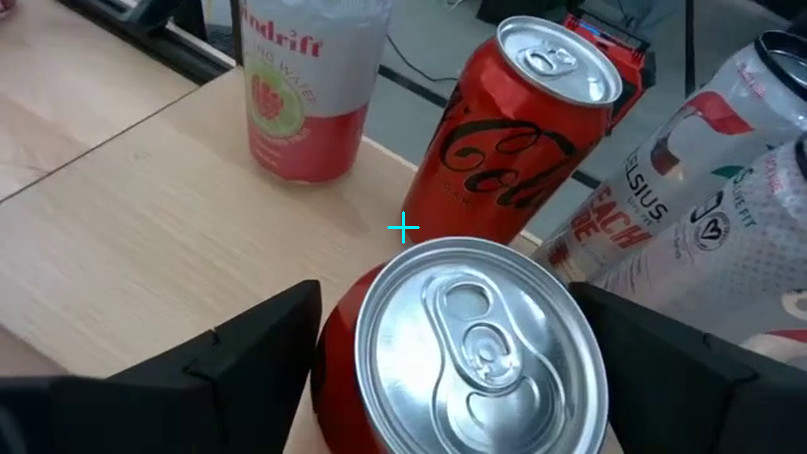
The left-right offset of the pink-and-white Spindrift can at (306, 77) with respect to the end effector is 0.054 metres left.
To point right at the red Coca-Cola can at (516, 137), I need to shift 0.030 metres right and 0.034 metres up.
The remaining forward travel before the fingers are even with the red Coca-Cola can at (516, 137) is 0.059 metres.
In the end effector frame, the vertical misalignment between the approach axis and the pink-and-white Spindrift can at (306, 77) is 0.055 metres up.
